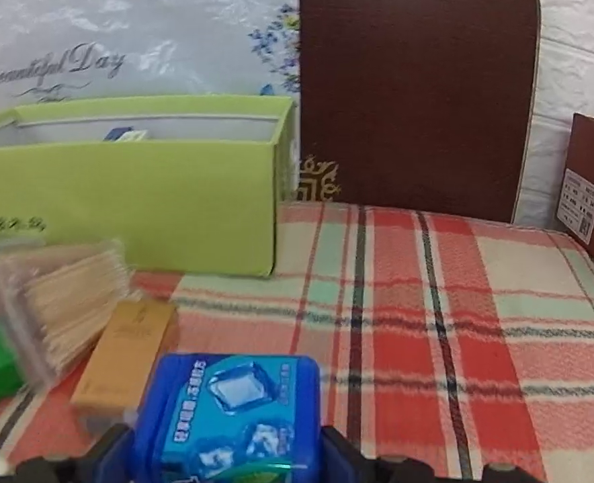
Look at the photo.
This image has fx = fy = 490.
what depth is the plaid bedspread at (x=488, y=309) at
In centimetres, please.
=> Its depth is about 30.0 cm.
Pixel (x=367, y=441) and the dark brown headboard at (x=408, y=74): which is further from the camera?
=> The dark brown headboard at (x=408, y=74) is deeper.
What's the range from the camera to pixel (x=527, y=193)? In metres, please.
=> Estimated at 0.460 m.
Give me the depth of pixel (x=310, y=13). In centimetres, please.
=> Roughly 39.4 cm from the viewpoint.
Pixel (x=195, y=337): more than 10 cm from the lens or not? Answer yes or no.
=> Yes
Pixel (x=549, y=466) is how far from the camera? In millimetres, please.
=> 192 mm from the camera.
